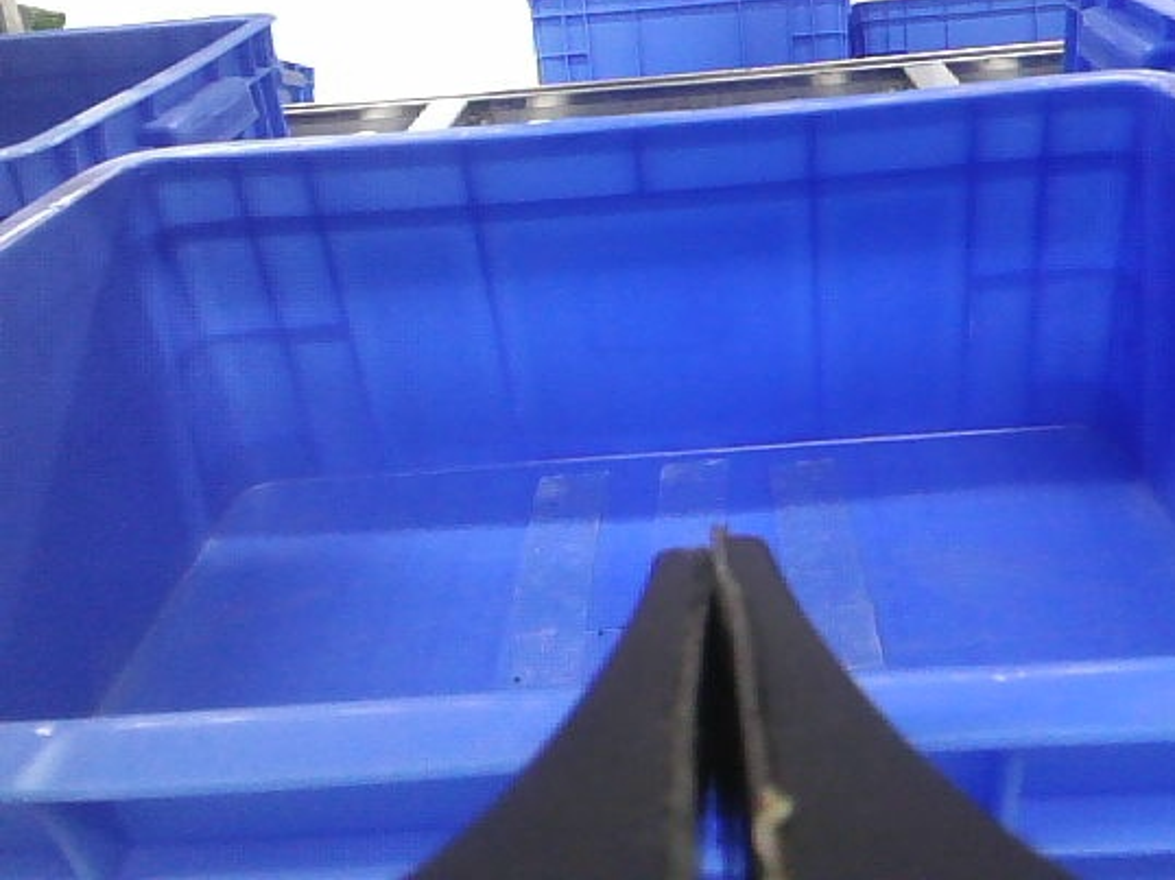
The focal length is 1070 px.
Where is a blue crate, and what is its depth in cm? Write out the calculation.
Location: (765, 18)
Opposite edges: (537, 39), (846, 13)
Apparent span = sqrt((846 - 537)**2 + (39 - 13)**2) = 310 px
Actual span ~ 42.6 cm
Depth = focal length * actual span / apparent span = 1070 * 42.6 / 310 = 147.0 cm
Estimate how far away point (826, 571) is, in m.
0.423
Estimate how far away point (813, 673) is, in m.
0.086
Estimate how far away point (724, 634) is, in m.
0.094
